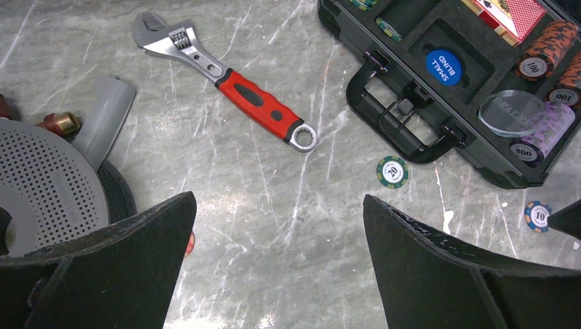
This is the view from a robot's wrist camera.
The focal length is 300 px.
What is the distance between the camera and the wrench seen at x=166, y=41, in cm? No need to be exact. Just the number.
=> 34
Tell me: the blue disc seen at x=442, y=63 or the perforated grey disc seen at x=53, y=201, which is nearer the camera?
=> perforated grey disc
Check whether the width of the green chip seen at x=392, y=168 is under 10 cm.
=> Yes.
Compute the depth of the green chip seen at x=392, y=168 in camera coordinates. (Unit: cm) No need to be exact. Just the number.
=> 36
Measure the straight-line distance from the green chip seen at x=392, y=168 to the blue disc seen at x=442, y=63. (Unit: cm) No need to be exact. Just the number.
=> 14
